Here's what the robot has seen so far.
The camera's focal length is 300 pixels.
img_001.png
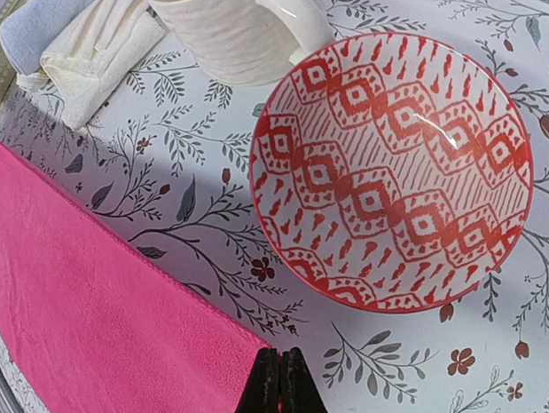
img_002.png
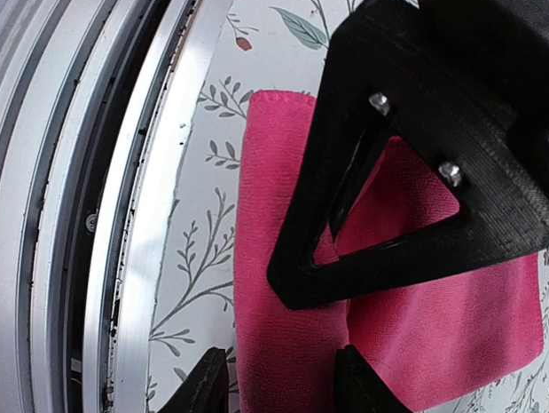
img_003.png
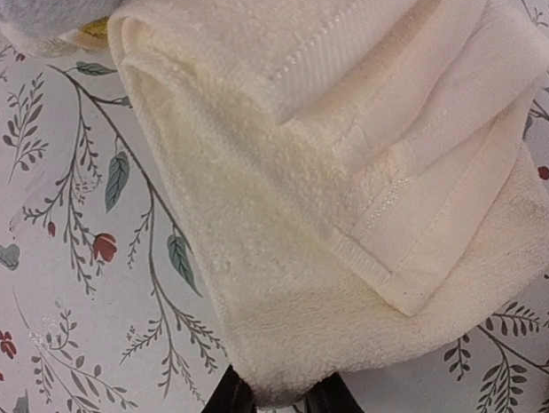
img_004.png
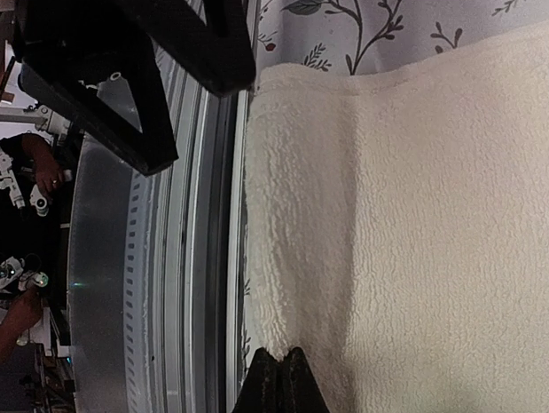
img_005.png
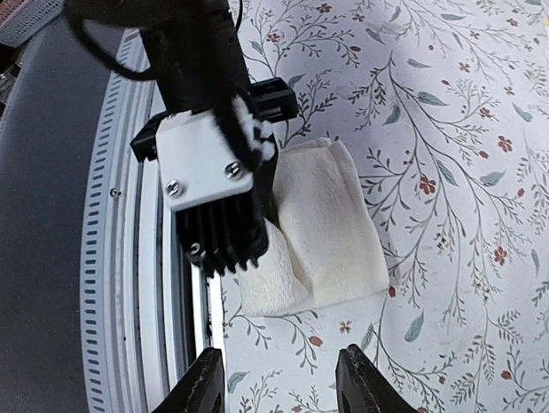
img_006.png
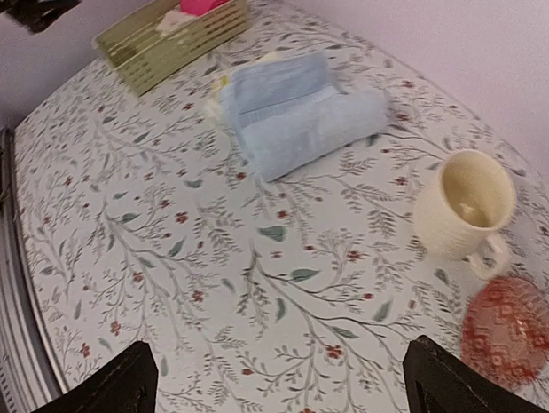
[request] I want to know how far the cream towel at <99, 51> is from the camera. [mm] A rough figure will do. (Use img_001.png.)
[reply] 248 millimetres
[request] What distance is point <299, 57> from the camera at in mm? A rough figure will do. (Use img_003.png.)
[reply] 64 millimetres
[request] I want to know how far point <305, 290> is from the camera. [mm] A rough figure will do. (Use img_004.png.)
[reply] 96 millimetres
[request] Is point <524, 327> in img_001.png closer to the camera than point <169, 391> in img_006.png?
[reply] yes
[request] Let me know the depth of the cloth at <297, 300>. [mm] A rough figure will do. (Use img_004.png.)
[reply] 94 millimetres
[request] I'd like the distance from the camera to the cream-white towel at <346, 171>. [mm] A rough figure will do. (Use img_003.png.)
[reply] 85 millimetres
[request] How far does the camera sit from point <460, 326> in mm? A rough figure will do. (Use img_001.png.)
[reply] 133 millimetres
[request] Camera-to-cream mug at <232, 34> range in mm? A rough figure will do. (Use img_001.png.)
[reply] 142 millimetres
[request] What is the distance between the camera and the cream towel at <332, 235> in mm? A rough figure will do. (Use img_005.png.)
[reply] 223 millimetres
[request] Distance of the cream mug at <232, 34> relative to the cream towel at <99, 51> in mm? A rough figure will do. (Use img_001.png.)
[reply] 203 millimetres
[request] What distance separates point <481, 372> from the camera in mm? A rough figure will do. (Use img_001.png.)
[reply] 123 millimetres
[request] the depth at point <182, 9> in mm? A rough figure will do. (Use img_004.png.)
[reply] 64 millimetres
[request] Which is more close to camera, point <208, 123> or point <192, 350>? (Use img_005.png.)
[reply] point <208, 123>
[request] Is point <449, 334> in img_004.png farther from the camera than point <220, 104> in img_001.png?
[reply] no
